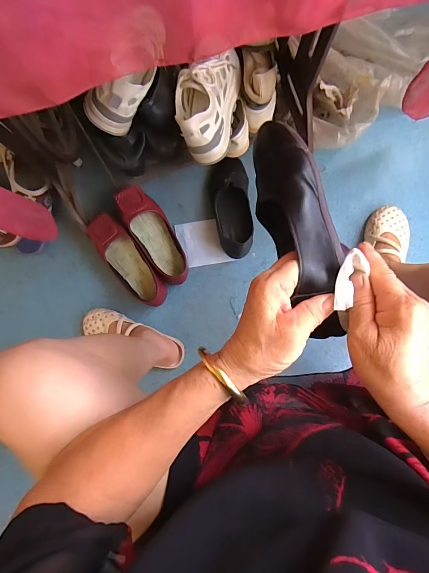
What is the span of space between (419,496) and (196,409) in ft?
0.725

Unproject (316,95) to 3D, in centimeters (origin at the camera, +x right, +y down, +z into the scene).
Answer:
(22.9, -42.7, 74.0)

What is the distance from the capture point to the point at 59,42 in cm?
26.9

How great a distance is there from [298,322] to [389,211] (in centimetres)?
62.1

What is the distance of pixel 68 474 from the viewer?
0.266 meters

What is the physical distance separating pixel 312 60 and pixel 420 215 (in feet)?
1.441

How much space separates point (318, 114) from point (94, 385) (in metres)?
0.807

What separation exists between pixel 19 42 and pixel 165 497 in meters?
0.420

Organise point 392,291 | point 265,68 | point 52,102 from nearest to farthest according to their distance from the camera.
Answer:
point 392,291 → point 52,102 → point 265,68

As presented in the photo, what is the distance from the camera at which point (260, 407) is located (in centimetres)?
48.5

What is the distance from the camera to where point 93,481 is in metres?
0.254

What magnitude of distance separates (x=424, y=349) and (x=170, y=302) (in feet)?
1.860

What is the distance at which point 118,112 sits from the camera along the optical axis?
565 millimetres

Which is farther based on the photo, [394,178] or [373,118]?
[394,178]

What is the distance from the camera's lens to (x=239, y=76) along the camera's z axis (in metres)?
0.665

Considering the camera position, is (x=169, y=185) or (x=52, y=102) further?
(x=169, y=185)

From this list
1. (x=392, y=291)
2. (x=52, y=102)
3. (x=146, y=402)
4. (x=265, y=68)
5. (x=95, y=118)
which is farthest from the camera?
(x=265, y=68)

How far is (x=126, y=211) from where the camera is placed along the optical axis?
0.708 meters

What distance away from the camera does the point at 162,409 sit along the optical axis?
0.272 metres

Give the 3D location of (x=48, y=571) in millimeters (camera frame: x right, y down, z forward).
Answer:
(-105, 179, 208)

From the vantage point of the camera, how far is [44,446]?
0.306 m

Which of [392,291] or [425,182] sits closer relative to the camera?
[392,291]

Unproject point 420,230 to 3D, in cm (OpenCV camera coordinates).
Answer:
(48.5, -13.1, 77.9)
